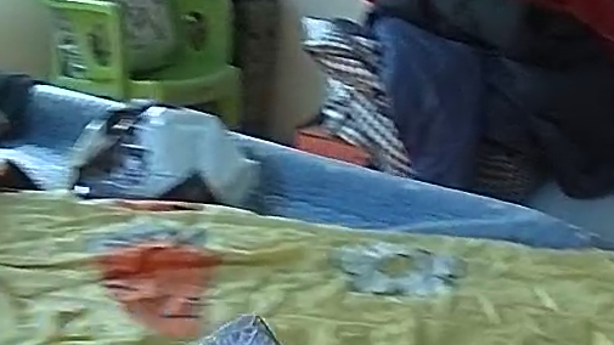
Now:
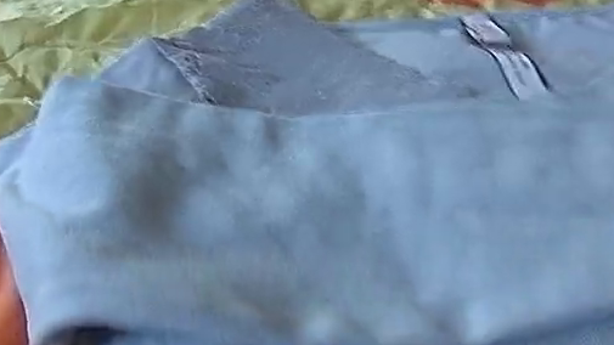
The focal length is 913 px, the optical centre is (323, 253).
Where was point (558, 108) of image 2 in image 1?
out of view
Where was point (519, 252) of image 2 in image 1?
out of view
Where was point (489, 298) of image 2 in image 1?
out of view
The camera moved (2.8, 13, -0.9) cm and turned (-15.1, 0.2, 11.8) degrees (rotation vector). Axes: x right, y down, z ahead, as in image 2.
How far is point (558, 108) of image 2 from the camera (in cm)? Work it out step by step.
Same point in image 1: out of view, so can't triangulate
Estimated depth ~ 30.5 cm
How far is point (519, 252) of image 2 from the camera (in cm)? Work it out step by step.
Same point in image 1: out of view, so can't triangulate
Estimated depth ~ 23.9 cm
